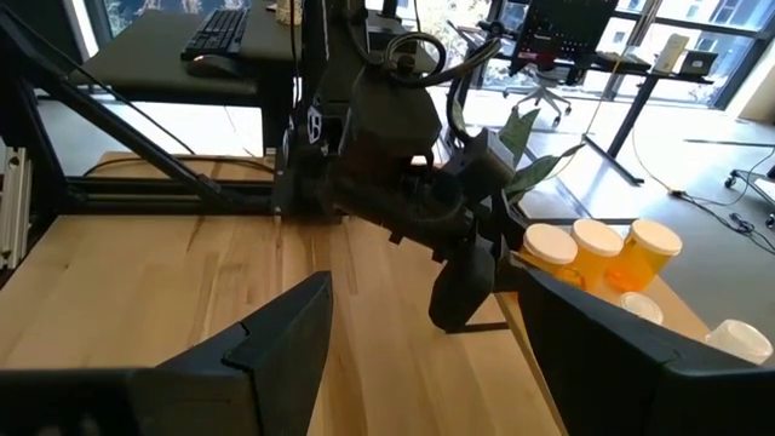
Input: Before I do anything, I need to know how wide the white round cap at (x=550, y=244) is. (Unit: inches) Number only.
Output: 1.8
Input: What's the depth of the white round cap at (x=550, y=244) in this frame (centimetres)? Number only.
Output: 33.8
